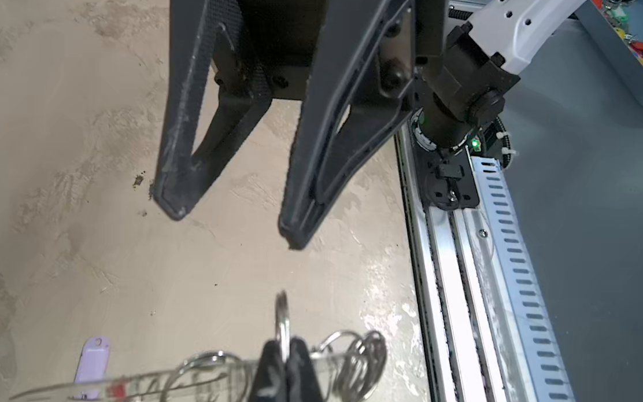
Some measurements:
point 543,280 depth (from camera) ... 0.468 meters.
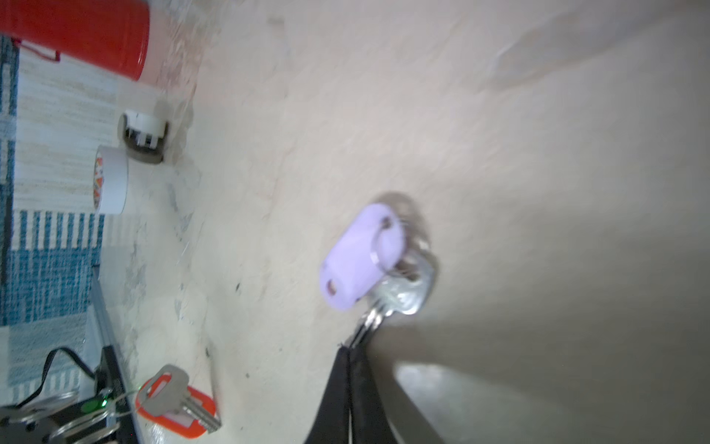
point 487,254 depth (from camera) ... 0.073 meters.
